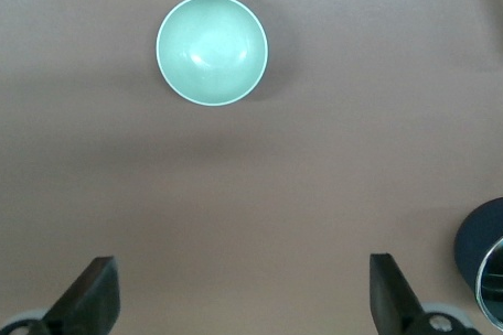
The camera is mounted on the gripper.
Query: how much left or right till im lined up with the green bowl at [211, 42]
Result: left 6.7 centimeters
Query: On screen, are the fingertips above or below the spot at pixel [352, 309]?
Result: above
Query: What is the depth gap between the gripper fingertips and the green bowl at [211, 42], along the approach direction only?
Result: 40.5 centimeters
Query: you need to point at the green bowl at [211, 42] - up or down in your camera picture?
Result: up
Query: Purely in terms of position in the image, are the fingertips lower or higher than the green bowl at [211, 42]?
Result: lower
